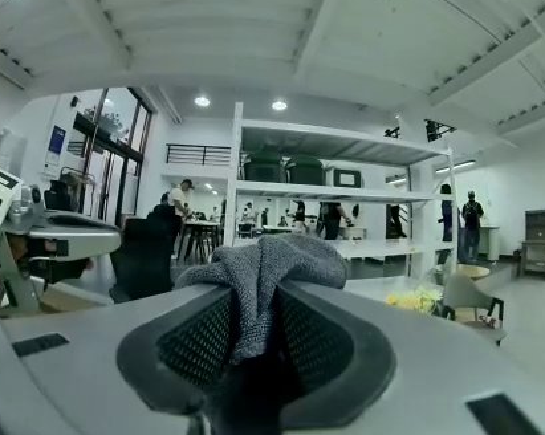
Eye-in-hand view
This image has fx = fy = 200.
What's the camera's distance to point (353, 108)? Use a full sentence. In this image, the depth of point (353, 108) is roughly 5.37 m.
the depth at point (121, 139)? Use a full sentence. The distance between the camera and point (121, 139) comes out to 4.55 m.
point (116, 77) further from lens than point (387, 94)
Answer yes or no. No.
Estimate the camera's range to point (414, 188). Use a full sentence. Seen from the camera, point (414, 188) lies at a depth of 2.02 m.
